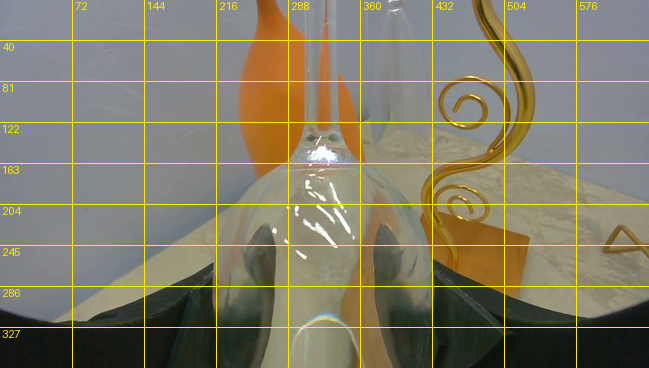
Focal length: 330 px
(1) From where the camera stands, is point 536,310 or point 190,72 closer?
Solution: point 536,310
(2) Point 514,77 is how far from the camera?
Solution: 172 mm
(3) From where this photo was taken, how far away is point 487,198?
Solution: 449 mm
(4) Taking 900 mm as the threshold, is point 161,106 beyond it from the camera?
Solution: no
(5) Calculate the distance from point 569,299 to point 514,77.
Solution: 273 mm
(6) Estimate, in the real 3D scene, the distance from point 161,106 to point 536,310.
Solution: 452 mm
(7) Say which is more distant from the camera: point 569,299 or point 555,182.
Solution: point 555,182
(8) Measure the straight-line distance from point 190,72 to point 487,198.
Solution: 428 mm
